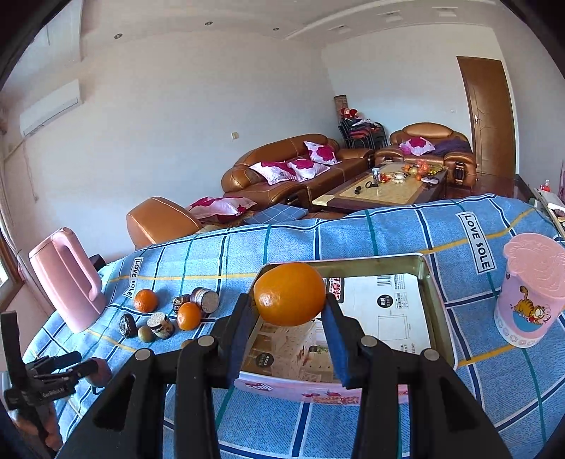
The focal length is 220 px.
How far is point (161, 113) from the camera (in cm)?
180.9
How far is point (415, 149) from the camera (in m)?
2.488
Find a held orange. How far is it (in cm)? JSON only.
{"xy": [289, 294], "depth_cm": 10.1}
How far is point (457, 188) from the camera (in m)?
2.149
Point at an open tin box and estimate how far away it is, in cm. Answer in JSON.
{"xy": [440, 307], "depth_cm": 14.7}
